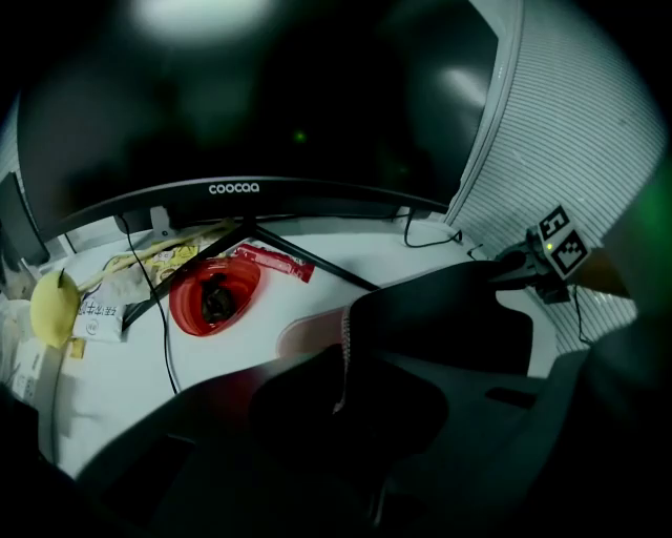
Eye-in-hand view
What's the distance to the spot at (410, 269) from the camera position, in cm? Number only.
27.5
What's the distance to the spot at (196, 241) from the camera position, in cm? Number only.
19.3
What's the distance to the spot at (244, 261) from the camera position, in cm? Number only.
17.6
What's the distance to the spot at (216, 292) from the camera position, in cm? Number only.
14.1
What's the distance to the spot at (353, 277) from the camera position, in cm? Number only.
21.4
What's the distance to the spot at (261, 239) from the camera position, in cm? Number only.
21.9
